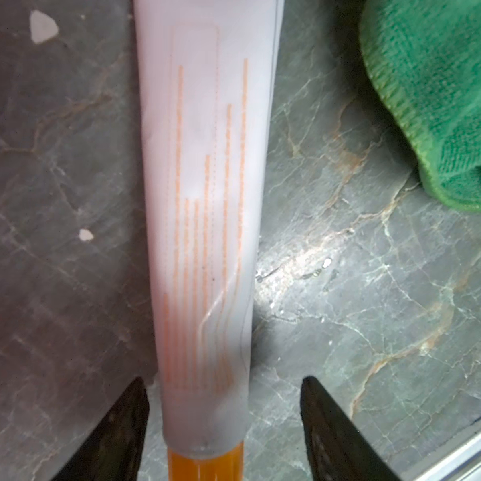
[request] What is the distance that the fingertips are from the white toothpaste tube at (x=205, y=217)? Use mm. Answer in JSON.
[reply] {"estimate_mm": 58}
